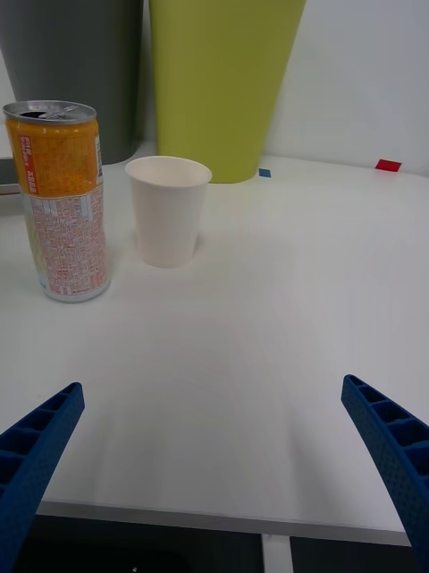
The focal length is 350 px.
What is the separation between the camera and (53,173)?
208 mm

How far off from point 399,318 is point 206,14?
369 millimetres

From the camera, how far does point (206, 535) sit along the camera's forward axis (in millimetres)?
172

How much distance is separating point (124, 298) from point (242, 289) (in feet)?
0.333

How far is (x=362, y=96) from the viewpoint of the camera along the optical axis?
0.585 metres

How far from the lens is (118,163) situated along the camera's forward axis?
53.0cm

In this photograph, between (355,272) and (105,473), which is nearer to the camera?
(105,473)

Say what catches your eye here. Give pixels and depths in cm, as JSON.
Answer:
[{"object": "orange can", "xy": [59, 202], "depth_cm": 21.9}, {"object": "paper cup", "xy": [168, 209], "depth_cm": 27.9}]

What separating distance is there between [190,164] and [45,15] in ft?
0.859

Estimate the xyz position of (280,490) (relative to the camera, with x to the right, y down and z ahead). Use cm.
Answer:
(3.4, 10.4, 17.9)

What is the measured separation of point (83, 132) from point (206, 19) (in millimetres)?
273

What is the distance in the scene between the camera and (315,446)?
0.200m

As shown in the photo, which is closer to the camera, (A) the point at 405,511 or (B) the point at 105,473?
(A) the point at 405,511

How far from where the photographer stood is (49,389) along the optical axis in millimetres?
210

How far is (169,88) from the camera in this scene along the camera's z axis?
445 mm

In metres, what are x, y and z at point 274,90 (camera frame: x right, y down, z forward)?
(0.082, -0.260, 0.462)

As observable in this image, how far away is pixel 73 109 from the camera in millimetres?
218

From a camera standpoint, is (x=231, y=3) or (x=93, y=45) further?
(x=93, y=45)
